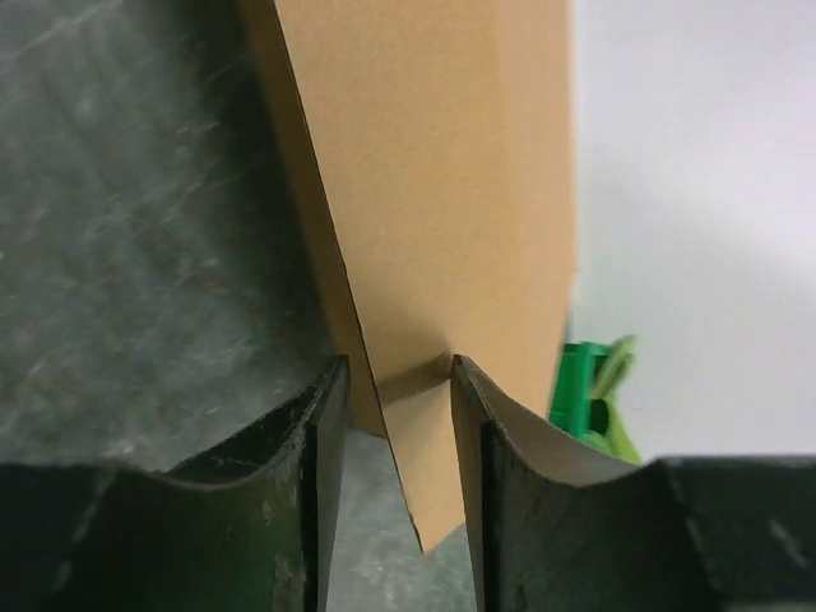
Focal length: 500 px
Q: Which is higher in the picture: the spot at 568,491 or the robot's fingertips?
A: the robot's fingertips
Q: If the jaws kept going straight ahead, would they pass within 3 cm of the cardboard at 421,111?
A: no
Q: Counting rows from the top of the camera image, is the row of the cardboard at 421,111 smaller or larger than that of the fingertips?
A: smaller
